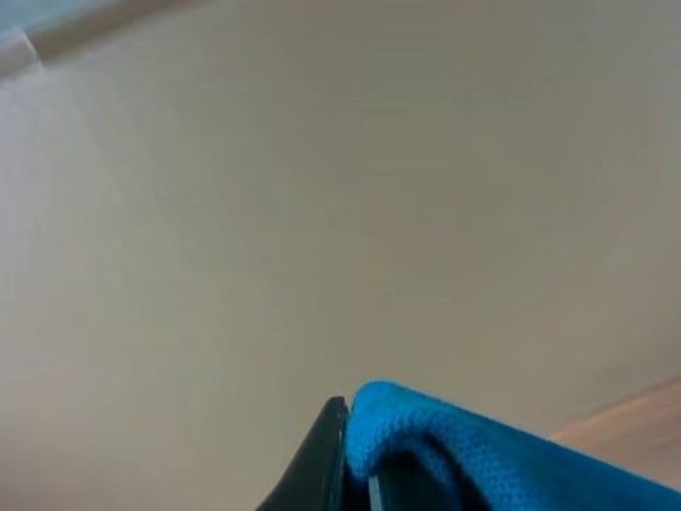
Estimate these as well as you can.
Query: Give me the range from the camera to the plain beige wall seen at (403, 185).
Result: Around 54.1 centimetres.
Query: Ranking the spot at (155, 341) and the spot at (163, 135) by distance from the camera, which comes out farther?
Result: The spot at (155, 341).
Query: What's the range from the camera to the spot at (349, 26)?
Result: Around 46.6 centimetres.
